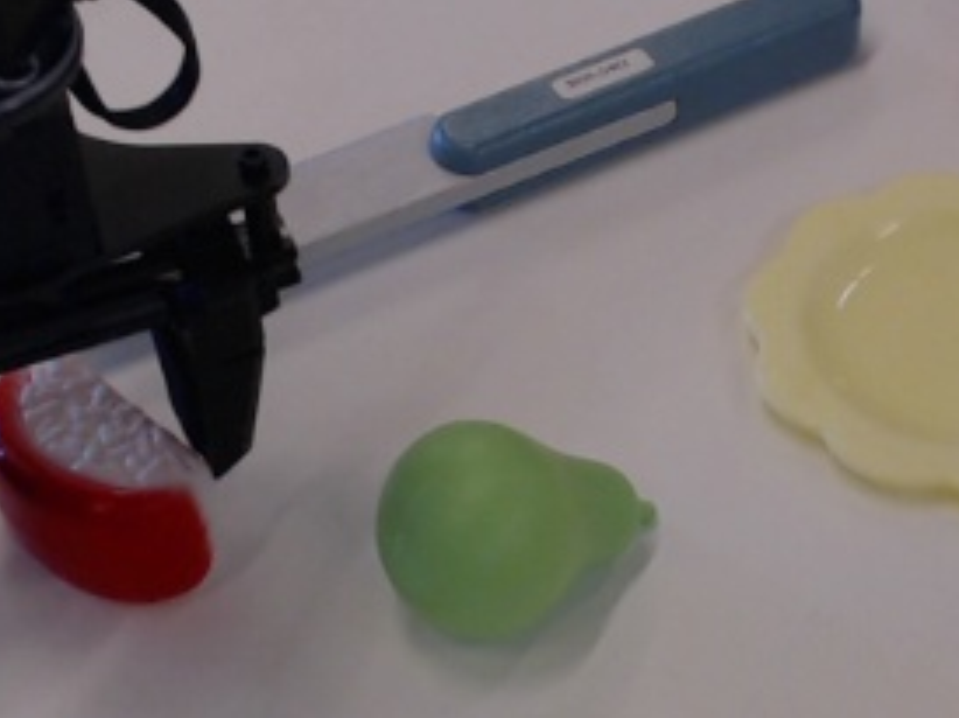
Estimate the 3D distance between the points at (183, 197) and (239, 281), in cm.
1.9
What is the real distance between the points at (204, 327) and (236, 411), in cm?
2.6
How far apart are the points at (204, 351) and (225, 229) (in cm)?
2.3
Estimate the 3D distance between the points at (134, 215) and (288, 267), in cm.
3.5
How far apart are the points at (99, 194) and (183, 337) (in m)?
0.032
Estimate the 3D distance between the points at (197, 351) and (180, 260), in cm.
1.8
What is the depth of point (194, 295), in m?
0.396
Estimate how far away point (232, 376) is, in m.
0.408
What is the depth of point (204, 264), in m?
0.396
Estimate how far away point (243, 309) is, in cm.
39.6
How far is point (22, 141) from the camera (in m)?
0.351
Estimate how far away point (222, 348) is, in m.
0.401
